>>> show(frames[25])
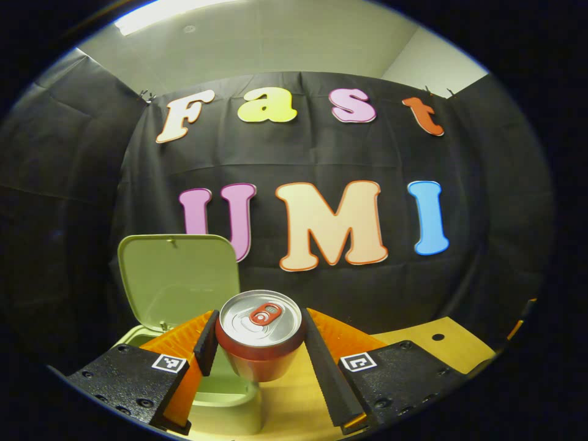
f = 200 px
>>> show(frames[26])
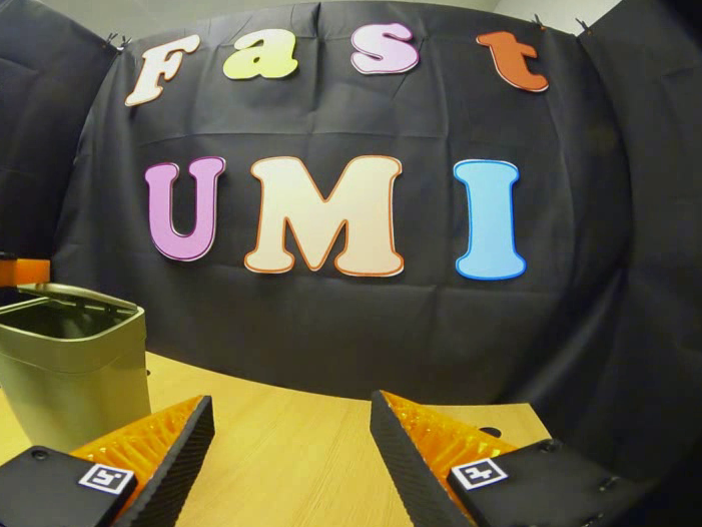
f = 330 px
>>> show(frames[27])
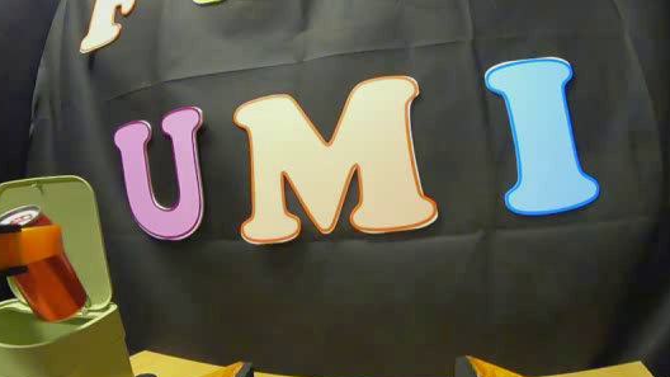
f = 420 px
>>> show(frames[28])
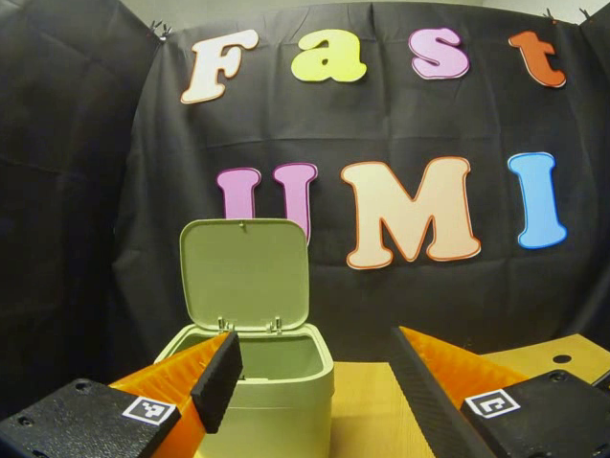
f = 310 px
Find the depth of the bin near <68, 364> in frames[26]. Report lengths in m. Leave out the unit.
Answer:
0.208
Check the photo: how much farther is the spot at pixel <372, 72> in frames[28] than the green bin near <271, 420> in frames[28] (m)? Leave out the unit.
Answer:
0.463
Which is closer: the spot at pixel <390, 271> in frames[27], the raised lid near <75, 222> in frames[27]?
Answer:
raised lid near <75, 222> in frames[27]
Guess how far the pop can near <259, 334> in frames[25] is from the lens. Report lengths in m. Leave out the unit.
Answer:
0.104
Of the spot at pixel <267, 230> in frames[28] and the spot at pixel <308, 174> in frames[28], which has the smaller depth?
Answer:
spot at pixel <267, 230> in frames[28]
